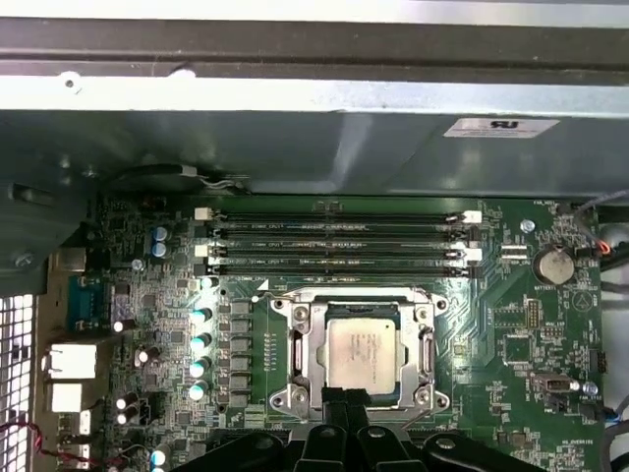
Question: camera distance: the surface at (180, 385) less than the surface at (494, 51)?
Answer: No

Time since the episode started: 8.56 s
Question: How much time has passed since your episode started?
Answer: 8.56 s

Question: Compute the depth of the surface at (273, 240) in camera coordinates. In inches, please. A rough figure will do. Number only.
Answer: 9

Question: So which is further, the surface at (139, 361) or the surface at (486, 166)?
Answer: surface at (139, 361)

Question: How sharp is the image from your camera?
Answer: Slightly soft and grainy

Question: Give the depth of the silver cpu cover @ (312, 344) relative to the camera. In inches, please. A rough figure will do. Number only.
Answer: 9

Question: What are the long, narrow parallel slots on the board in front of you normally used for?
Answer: They are normally used to hold a computer's memory modules.

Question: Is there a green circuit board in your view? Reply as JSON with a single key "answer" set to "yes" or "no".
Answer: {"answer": "yes"}

